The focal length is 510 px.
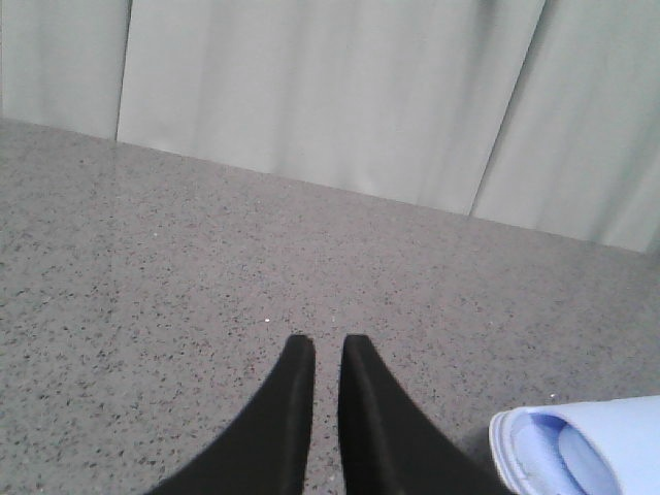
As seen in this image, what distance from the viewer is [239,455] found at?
68mm

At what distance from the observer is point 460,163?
24.76 inches

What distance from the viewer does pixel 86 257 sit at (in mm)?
373

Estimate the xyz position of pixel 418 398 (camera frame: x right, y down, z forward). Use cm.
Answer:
(5.6, 11.1, 32.9)

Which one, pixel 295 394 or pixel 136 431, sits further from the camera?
pixel 136 431

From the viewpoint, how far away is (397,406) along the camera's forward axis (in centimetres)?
8.3

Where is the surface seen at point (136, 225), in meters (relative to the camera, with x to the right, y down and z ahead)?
(-0.163, -0.001, 0.428)

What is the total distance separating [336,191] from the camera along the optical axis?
611 mm

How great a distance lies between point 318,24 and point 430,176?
0.226 meters

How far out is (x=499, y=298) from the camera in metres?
0.476

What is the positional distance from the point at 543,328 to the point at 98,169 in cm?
44.2

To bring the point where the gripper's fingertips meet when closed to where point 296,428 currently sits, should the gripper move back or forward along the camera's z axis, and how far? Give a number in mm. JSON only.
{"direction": "back", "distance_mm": 40}

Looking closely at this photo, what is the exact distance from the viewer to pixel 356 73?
583 millimetres

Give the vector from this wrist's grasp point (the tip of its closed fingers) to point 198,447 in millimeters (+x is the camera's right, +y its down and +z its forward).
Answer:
(-66, 78, 141)

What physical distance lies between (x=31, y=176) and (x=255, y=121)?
0.765ft

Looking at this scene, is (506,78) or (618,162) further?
(618,162)

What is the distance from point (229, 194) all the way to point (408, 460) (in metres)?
0.476

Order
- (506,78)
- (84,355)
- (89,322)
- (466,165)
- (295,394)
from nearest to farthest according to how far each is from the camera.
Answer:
(295,394) < (84,355) < (89,322) < (506,78) < (466,165)

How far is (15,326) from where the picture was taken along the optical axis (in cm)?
29.8

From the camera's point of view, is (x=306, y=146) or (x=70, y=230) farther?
(x=306, y=146)

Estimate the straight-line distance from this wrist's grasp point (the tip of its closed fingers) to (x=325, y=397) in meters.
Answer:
0.205

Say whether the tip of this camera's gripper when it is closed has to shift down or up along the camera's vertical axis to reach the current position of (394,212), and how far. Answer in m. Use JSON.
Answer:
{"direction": "up", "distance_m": 0.049}

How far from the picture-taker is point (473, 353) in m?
0.389

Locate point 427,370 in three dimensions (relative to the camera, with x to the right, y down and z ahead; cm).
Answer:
(6.8, 10.1, 35.6)

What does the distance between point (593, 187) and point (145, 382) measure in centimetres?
60.5

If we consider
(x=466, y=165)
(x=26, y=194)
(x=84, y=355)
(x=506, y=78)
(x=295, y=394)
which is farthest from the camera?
(x=466, y=165)

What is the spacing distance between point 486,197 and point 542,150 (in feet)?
0.284
